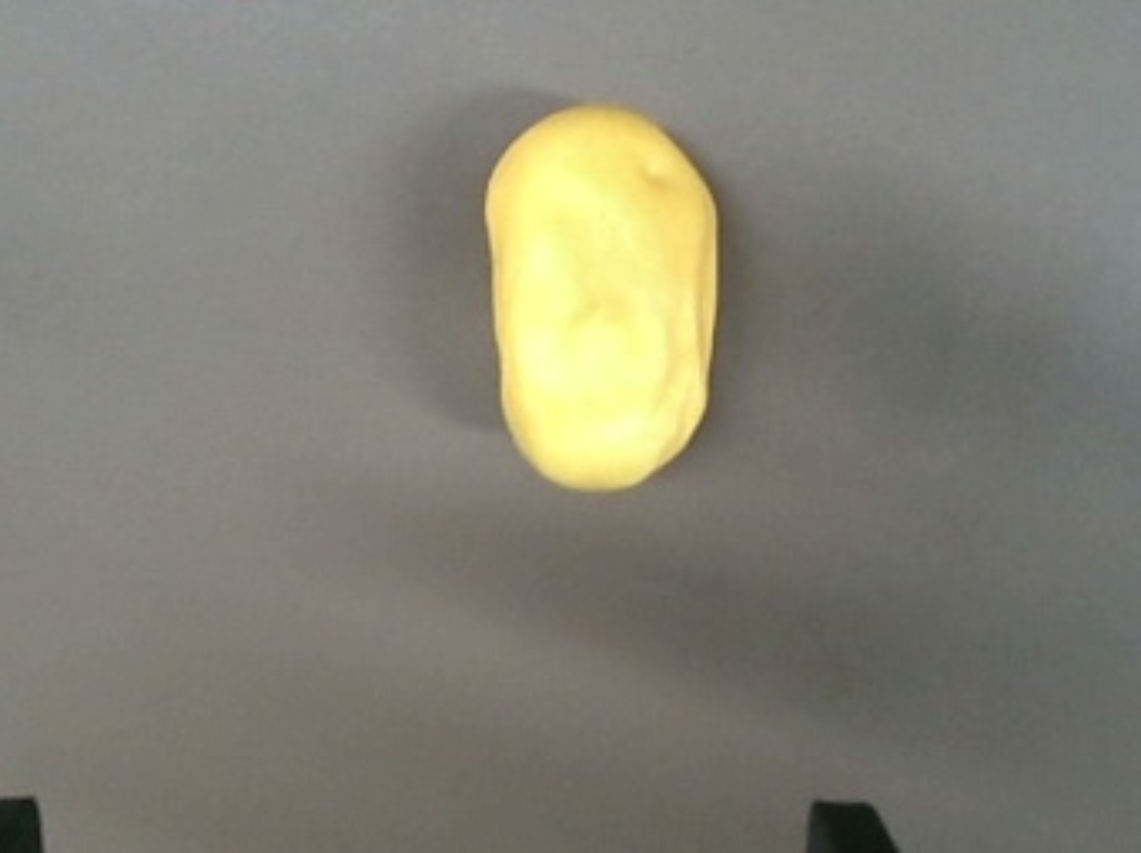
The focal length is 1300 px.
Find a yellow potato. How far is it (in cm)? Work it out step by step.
Position in the image: (600, 212)
Opposite edges: (600, 108), (600, 490)
Size in the image = 490 - 108 = 382 px
Actual size ≈ 8.4 cm
Distance = focal length · actual size / size in the image = 1300 · 8.4 / 382 = 28.6 cm
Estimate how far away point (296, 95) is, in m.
0.33
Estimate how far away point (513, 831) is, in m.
0.38
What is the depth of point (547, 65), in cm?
32.2
